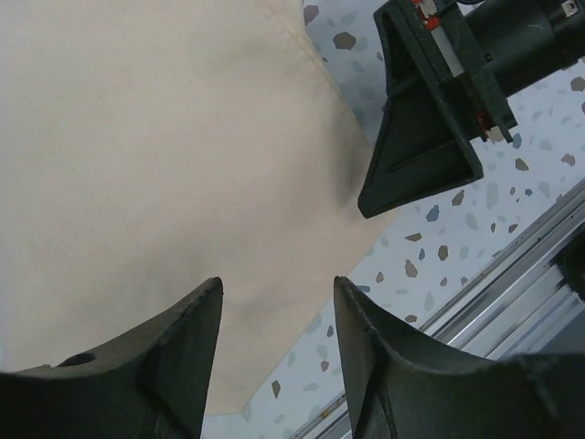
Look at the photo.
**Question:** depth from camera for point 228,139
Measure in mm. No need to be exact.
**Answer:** 237

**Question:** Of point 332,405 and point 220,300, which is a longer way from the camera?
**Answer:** point 332,405

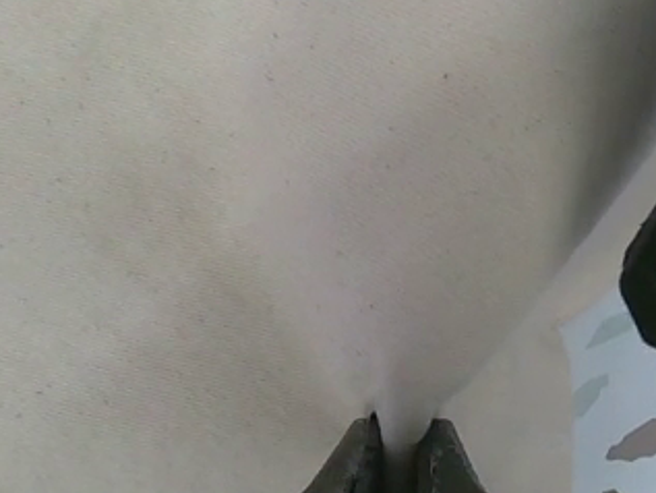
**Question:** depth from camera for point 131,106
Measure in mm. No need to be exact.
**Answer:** 192

